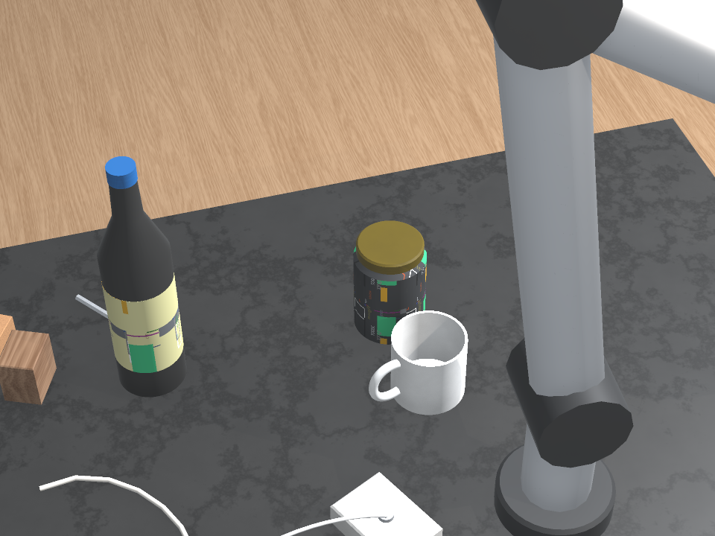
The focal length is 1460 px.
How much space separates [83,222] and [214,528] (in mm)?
1590

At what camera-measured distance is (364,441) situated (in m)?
1.56

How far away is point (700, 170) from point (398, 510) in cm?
68.6

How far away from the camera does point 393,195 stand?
1.85m

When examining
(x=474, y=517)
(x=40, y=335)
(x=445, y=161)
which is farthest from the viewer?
(x=445, y=161)

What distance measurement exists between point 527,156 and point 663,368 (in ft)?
1.92

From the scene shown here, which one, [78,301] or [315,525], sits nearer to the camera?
[315,525]

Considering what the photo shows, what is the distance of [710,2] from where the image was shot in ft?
3.46

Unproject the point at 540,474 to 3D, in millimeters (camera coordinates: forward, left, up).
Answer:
(1425, -178, -202)

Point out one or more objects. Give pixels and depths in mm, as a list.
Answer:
- bottle [139,290]: 1497 mm
- block [27,367]: 1565 mm

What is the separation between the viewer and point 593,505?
1.46 m

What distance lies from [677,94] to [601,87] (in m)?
0.17

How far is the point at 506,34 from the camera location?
3.313 ft

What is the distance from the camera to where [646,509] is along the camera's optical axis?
1.50 metres

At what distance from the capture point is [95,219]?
2.98 m

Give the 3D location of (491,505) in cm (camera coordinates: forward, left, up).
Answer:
(150.3, -13.8, -24.4)

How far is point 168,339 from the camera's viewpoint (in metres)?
1.56

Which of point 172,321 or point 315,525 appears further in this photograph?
point 172,321
